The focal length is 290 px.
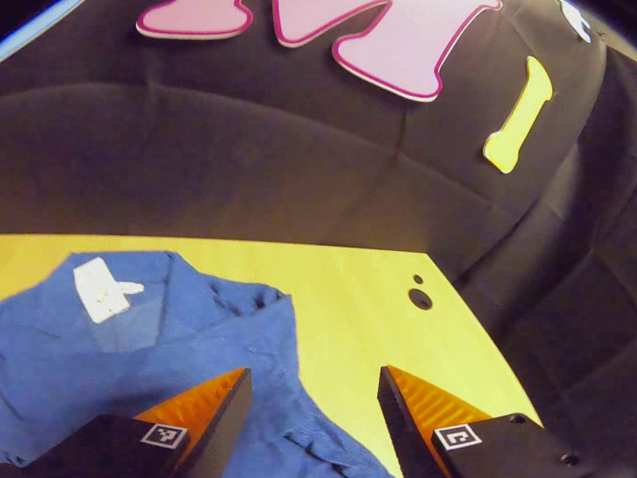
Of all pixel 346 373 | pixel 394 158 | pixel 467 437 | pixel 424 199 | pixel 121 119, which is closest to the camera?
pixel 467 437

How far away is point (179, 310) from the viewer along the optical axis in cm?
29.1

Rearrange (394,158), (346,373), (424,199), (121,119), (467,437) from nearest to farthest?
(467,437) < (121,119) < (346,373) < (394,158) < (424,199)

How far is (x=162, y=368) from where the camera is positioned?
22.6 centimetres

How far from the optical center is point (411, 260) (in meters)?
0.569

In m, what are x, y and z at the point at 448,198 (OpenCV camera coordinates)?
(0.235, -0.089, 0.482)

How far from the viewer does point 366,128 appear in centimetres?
32.7

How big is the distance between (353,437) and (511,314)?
611 mm

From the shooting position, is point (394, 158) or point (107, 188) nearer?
point (107, 188)

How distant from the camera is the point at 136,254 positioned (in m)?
0.331

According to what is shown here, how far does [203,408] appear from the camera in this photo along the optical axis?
0.285 feet

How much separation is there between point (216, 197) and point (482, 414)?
35.9cm

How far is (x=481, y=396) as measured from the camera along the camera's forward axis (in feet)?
1.048

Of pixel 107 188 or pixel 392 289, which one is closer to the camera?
pixel 107 188

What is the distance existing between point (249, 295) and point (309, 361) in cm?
12.0

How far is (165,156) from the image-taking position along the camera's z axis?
27.6 centimetres

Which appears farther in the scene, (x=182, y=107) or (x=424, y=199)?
(x=424, y=199)

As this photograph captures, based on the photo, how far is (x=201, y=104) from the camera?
25.0 centimetres

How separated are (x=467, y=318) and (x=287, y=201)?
40.5 centimetres

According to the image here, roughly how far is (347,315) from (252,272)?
151 mm

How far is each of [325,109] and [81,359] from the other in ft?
1.325

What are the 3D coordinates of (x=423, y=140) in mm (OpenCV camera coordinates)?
(145, -161, 365)

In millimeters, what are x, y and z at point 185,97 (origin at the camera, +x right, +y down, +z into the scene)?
(-133, -170, 238)
